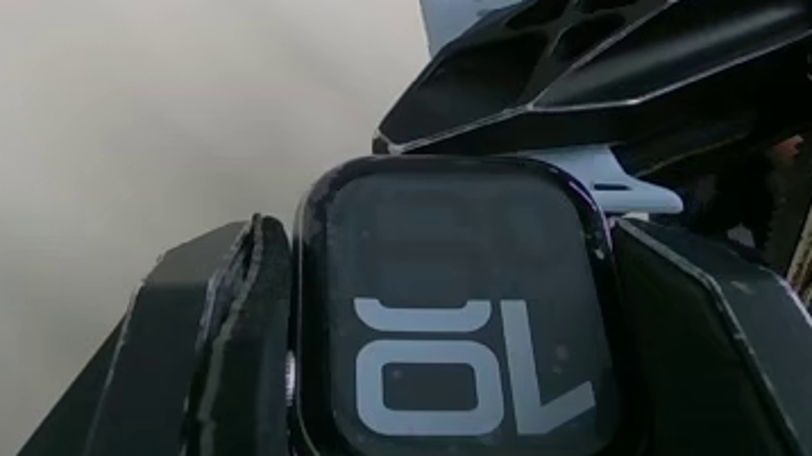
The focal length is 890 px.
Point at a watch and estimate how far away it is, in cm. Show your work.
Location: (463, 407)
Edges: (298, 445), (643, 445)
Apparent span = 643 - 298 = 345 px
Physical span: about 3.2 cm
Distance = focal length * physical span / apparent span = 890 * 3.2 / 345 = 8.3 cm
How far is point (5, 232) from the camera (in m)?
0.161
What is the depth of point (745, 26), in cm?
11.8
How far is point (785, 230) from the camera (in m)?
0.155
